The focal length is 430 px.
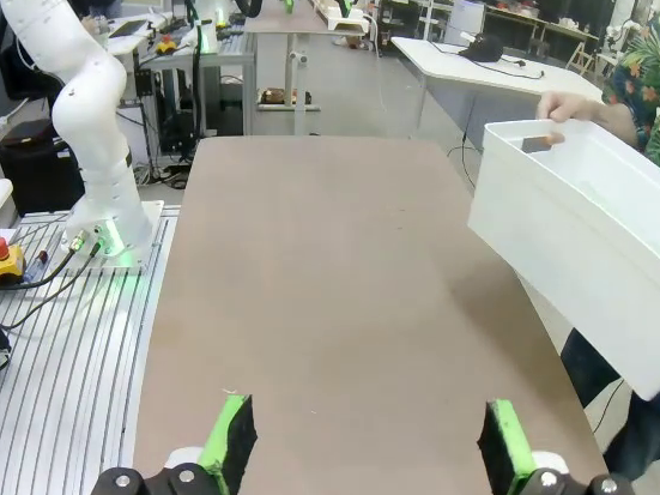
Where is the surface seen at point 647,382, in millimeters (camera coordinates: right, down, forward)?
(350, 144, 362)

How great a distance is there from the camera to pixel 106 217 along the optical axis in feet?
2.695

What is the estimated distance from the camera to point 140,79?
82.98 inches

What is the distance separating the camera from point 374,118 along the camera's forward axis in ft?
10.911

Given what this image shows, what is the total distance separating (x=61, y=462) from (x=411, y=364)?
1.859 feet

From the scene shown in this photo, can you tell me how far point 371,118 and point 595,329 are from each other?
10.220ft

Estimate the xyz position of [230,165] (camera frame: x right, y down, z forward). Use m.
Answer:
(-0.219, -0.181, 0.915)

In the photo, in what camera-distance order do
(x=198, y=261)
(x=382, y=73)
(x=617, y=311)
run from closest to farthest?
(x=617, y=311), (x=198, y=261), (x=382, y=73)

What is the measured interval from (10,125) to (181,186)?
3.108m

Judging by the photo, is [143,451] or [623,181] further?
[623,181]

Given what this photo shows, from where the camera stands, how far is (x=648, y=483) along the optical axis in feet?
3.847

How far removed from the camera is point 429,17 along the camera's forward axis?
4623 mm

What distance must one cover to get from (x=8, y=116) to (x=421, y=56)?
4392mm

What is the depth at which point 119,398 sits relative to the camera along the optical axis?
0.623 m

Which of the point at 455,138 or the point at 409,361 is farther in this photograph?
the point at 455,138

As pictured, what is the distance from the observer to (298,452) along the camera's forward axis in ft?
1.492

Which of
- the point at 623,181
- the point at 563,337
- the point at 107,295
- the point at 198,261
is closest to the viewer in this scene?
the point at 623,181

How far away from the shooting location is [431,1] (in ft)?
14.707

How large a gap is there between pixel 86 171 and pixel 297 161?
0.460m

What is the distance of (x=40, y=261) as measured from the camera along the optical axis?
2.706 ft

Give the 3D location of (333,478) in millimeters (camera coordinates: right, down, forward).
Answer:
(3, 259, 432)

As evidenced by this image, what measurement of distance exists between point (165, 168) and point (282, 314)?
209.5 cm
